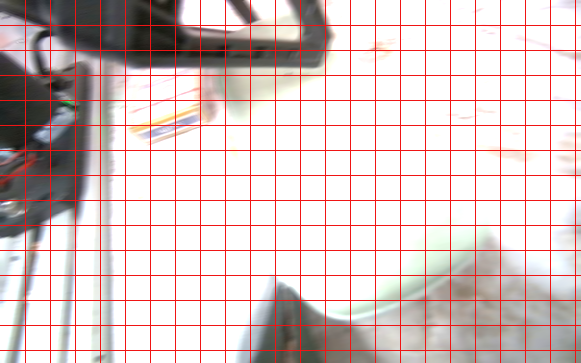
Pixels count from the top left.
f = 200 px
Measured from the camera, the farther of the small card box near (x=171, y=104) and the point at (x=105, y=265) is the small card box near (x=171, y=104).
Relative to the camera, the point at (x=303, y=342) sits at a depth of 63 mm.
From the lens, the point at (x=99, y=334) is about 114 mm away.
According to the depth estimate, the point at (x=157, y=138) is 169 mm from the camera.
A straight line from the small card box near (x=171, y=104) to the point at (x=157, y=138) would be 29 mm long.
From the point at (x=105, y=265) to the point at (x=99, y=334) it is 36 mm.
